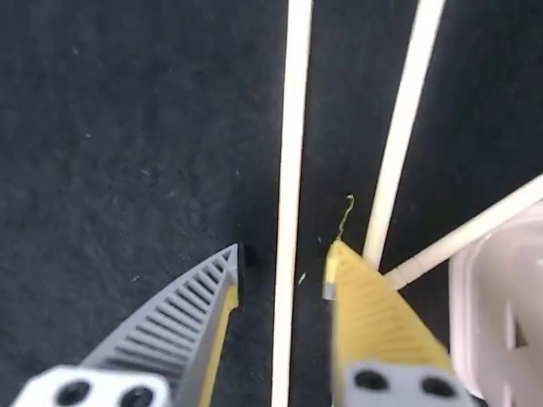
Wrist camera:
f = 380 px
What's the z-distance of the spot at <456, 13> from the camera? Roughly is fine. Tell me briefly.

That's 105 mm.

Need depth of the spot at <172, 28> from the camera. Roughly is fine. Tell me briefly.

108 mm, roughly.

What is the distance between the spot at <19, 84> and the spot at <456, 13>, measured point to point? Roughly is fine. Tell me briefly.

Roughly 125 mm in a straight line.

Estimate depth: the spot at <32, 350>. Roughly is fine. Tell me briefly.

136 mm from the camera.

